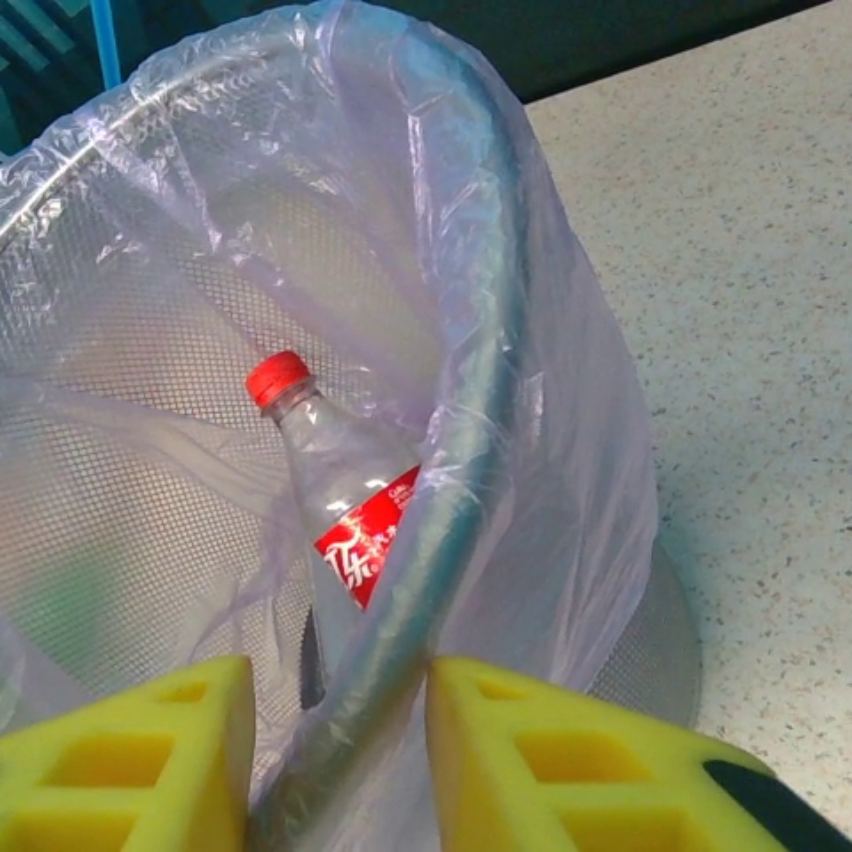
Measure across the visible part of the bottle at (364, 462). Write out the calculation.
True size: about 5.7 cm
Endpoints: (296, 492), (407, 445)
Size in pixels = sqrt((407 - 296)^2 + (492 - 445)^2) = 121 px
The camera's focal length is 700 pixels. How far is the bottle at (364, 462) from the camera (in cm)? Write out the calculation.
Depth = focal length * true size / size in pixels = 700 * 5.7 / 121 = 33.0 cm
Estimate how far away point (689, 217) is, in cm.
41.6
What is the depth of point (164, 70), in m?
0.23
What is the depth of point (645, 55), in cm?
49.6
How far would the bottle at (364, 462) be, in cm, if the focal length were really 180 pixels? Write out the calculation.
Depth = focal length * true size / size in pixels = 180 * 5.7 / 121 = 8.5 cm
